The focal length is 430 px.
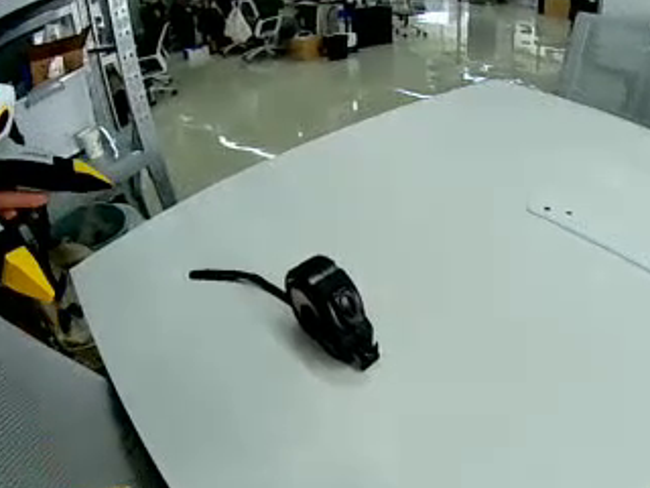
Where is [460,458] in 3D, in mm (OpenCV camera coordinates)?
(108, 175, 309)

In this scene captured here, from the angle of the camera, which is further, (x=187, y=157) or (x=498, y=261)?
(x=187, y=157)

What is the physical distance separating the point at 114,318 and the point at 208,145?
2936 mm

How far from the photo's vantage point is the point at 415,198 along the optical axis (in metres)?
0.639

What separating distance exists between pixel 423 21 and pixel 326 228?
6.274m

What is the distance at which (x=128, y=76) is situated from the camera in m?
0.983

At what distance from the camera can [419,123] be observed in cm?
88.3

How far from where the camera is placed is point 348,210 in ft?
2.072

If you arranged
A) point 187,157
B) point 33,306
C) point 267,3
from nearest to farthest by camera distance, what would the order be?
point 33,306
point 187,157
point 267,3

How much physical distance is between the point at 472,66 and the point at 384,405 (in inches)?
187.46

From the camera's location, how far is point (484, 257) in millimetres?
510

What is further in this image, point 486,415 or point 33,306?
point 33,306

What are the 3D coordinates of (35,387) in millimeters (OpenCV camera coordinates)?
(-261, 114, 304)

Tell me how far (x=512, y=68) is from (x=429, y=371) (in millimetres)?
4741

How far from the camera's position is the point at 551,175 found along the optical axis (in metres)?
0.664

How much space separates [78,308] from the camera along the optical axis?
43.91 inches

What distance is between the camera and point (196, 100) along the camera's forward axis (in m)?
4.409

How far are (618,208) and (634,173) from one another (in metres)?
0.167

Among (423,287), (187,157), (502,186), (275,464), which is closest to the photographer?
(275,464)

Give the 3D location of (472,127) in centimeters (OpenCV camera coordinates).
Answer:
(30.2, -25.3, 85.0)

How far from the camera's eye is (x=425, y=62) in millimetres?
4554

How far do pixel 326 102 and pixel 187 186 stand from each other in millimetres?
1540

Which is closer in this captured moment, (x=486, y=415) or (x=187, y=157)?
(x=486, y=415)
